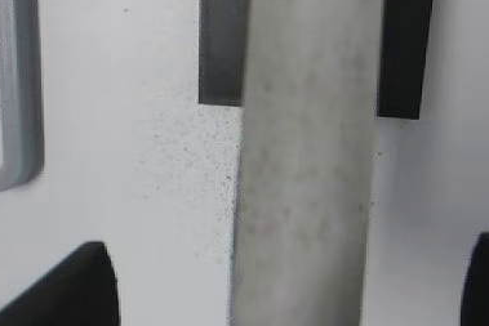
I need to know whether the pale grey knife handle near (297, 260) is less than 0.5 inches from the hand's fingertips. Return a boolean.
false
